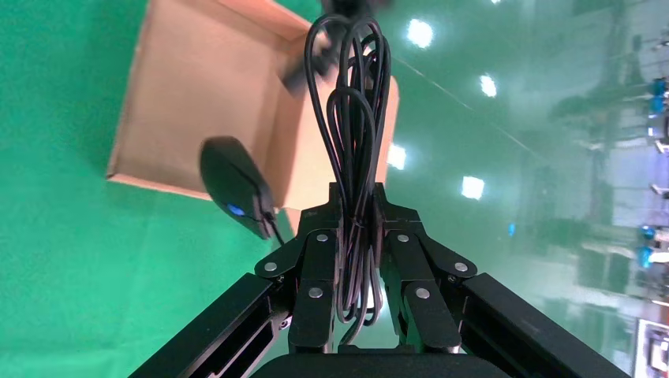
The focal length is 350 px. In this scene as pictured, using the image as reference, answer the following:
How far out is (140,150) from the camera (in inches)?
14.15

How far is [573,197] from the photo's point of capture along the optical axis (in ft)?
3.958

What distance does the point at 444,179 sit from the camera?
711 mm

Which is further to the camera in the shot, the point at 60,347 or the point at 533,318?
the point at 60,347

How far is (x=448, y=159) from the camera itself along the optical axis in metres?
0.719

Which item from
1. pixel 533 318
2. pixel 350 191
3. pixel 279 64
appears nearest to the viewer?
pixel 533 318

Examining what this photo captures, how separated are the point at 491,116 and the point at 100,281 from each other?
0.827 m

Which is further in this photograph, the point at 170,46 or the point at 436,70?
the point at 436,70

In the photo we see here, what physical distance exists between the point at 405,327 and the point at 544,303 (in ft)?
4.058

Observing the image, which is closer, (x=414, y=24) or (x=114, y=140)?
(x=114, y=140)

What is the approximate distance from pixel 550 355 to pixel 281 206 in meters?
0.368

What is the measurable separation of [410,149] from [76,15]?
50.6 cm

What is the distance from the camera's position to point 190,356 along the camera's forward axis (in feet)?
0.231

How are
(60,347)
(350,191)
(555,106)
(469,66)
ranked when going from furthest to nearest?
(555,106) > (469,66) > (60,347) > (350,191)

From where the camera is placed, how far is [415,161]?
0.650 m

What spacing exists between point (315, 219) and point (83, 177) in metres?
0.317

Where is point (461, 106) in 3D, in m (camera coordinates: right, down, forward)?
(0.271, -0.187, 0.743)

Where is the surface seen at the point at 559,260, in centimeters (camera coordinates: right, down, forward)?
(75.3, 22.8, 115.3)

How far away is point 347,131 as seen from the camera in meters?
0.136

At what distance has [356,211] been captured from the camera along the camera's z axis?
0.139m

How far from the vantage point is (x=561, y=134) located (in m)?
1.113

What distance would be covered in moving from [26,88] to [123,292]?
0.212 m

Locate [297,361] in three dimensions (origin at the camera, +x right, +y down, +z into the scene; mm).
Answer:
(-8, 32, 65)
